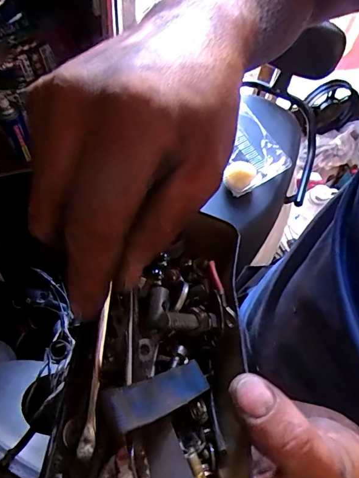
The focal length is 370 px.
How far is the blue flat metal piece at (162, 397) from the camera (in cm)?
17.4
